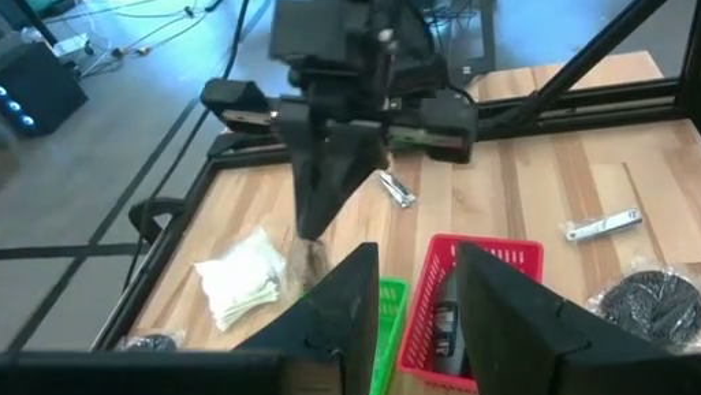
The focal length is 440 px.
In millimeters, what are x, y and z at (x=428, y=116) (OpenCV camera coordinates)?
(46, -47, 255)

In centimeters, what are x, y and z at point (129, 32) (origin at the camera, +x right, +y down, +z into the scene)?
(-215.4, -161.9, 441.3)

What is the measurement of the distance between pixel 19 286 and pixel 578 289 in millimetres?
2479

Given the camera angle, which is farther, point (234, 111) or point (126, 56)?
point (126, 56)

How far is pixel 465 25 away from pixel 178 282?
2413 mm

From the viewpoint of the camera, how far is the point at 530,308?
70 millimetres

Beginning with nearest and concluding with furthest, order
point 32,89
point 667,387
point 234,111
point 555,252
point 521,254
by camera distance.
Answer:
point 667,387 → point 234,111 → point 521,254 → point 555,252 → point 32,89

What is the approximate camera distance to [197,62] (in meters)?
3.540

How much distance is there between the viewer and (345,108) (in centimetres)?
27.9

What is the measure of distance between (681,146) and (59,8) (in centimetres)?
559.6

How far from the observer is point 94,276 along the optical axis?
6.724 ft

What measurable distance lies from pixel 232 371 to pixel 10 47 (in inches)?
159.28

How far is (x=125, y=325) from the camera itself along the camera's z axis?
1.900 ft

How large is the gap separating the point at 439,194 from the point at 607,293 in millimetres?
238

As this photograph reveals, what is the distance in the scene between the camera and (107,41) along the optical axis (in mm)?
4374

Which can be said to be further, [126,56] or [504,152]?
[126,56]

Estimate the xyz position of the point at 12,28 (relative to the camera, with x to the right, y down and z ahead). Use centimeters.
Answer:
(-254.5, -128.6, 347.2)

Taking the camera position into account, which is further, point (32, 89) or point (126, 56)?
point (126, 56)

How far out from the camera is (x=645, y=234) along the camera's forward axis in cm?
45.8

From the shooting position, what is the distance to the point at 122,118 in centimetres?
318.5

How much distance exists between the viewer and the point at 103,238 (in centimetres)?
223.1

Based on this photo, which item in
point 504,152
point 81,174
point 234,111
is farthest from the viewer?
point 81,174

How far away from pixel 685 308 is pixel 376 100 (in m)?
0.351
